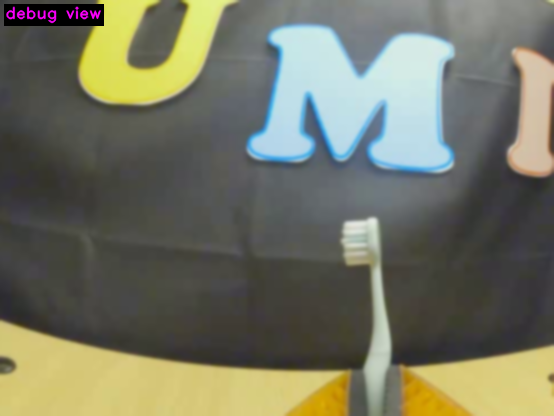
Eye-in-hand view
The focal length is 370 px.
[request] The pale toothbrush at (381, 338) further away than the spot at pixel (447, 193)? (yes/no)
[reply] no
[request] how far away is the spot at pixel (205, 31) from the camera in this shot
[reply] Its depth is about 67.7 cm.
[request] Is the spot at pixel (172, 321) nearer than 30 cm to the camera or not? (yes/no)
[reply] no
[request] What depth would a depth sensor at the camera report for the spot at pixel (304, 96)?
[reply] The spot at pixel (304, 96) sits about 67.4 cm away.
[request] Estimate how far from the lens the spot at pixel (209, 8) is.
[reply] About 68.0 cm.
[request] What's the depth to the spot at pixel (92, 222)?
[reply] 65.0 cm, roughly.
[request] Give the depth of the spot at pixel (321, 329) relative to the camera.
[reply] 65.8 cm.
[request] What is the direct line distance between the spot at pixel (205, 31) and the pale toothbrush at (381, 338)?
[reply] Looks like 75.2 cm.
